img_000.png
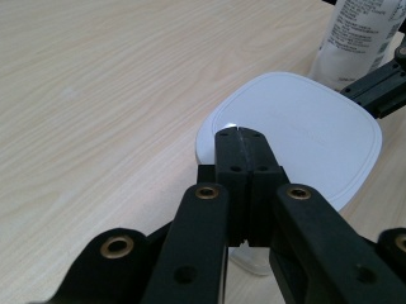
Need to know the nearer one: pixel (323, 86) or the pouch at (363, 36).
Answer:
Between the pouch at (363, 36) and pixel (323, 86), the nearer to the camera turns out to be pixel (323, 86).
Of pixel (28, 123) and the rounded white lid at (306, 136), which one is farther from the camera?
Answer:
Of the rounded white lid at (306, 136) and pixel (28, 123), the one with the larger depth is pixel (28, 123).
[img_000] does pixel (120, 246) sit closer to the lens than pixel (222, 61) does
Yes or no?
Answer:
yes
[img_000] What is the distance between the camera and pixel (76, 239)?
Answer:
Seen from the camera, pixel (76, 239) lies at a depth of 21.3 cm.
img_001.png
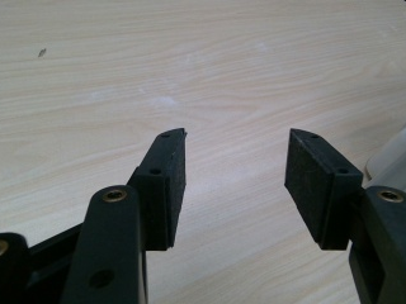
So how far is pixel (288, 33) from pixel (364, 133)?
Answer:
The straight-line distance between pixel (288, 33) and pixel (364, 133) is 19.8 cm.
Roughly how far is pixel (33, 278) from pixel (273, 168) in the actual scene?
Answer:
Measured point to point, pixel (33, 278) and pixel (273, 168) are 20.9 cm apart.
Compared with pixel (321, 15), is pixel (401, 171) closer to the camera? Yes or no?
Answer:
yes
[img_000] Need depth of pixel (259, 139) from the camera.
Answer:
The depth of pixel (259, 139) is 10.5 cm.
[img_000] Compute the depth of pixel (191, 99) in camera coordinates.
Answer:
The depth of pixel (191, 99) is 30.7 cm.
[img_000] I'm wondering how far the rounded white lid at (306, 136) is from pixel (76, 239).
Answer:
As the crow flies, pixel (76, 239) to the rounded white lid at (306, 136) is 18.4 cm.
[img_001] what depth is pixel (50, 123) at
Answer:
Pixel (50, 123) sits 24.7 cm from the camera.
